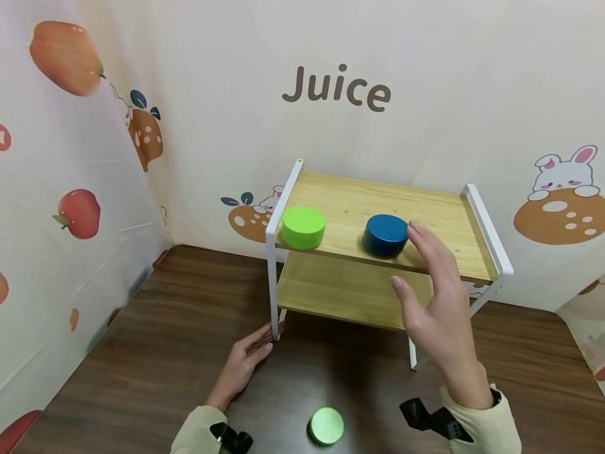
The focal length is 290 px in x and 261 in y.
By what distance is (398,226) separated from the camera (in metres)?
0.360

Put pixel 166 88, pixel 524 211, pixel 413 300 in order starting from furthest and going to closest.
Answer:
1. pixel 524 211
2. pixel 166 88
3. pixel 413 300

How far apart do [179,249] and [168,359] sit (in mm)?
306

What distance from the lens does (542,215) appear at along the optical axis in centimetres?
52.9

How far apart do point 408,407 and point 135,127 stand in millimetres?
655

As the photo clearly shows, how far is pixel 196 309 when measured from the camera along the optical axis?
0.641 metres

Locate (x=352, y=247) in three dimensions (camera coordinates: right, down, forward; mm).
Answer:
(66, 30, 384)

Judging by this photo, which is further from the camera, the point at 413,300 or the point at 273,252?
the point at 273,252

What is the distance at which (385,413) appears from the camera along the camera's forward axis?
513 mm

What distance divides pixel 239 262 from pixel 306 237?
426 mm

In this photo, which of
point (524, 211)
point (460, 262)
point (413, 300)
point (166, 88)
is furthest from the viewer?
point (524, 211)

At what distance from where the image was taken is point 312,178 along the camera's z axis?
49.9cm

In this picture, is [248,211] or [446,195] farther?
[248,211]

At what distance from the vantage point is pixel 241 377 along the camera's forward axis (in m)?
0.486

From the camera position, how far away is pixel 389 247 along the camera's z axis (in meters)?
0.354

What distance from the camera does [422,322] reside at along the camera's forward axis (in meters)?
0.296

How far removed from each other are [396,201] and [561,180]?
0.277 meters

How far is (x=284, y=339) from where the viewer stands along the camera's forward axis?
60.2 centimetres

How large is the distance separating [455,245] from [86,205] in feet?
1.962

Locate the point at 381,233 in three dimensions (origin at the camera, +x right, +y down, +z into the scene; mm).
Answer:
(95, 9, 353)

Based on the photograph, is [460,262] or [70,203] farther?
[70,203]

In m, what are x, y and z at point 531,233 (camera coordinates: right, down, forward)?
(0.428, 0.013, 0.549)

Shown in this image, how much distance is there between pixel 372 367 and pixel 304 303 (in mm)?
221
